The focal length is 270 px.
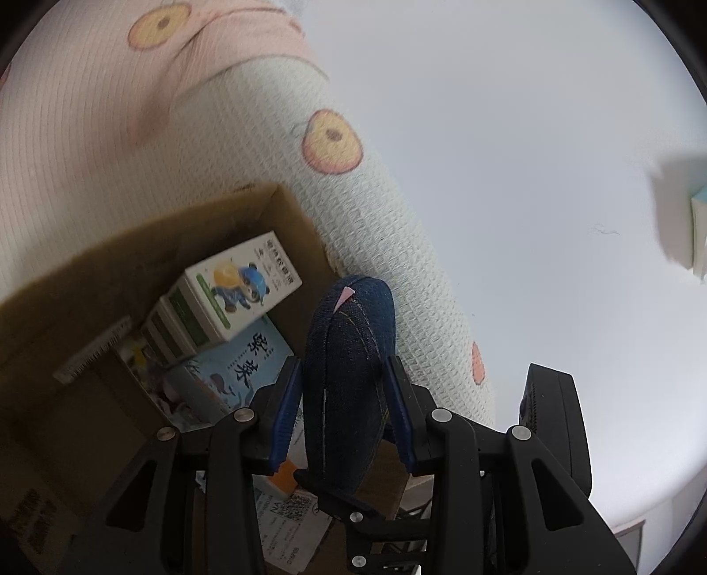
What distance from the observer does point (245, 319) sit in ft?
0.528

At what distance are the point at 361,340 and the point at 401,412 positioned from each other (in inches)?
1.71

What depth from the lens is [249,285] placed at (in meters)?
0.171

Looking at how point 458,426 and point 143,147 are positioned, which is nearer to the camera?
point 458,426

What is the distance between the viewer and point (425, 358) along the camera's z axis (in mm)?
245

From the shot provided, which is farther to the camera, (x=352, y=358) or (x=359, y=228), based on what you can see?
(x=359, y=228)

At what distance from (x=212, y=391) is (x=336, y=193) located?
181 millimetres

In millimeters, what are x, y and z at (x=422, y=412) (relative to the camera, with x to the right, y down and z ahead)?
(25, 40, 85)

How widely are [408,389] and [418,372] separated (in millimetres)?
161

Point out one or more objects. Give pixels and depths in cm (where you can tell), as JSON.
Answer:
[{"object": "printed code", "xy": [297, 508]}, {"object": "padded mat", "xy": [111, 115]}, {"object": "cartoon bear", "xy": [230, 294], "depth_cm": 15.7}, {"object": "whale drawing", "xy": [218, 382], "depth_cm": 18.4}]

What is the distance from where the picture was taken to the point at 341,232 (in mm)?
213

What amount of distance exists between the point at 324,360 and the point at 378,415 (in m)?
0.047

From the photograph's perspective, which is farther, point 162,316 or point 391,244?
point 391,244

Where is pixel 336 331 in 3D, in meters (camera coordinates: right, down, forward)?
(-0.006, 0.016, 0.116)

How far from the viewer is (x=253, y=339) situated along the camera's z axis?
225 mm

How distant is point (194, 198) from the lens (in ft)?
0.769

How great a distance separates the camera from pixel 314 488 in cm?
12.1

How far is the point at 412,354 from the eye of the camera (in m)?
0.243
